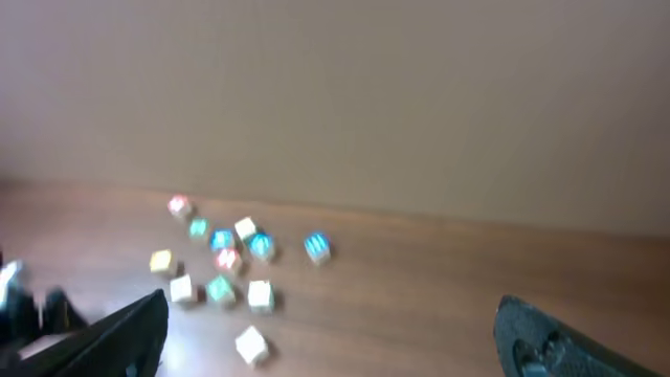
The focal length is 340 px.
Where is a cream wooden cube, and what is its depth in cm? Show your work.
Pixel: (163, 265)
Edge pixels: (163, 250), (163, 276)
Size in pixels = 276 - 250 = 26 px
True size ≈ 4.4 cm
Depth = focal length · true size / size in pixels = 340 · 4.4 / 26 = 57.5 cm
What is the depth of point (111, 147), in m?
0.67
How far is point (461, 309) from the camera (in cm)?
49.3
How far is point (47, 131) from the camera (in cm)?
67.6
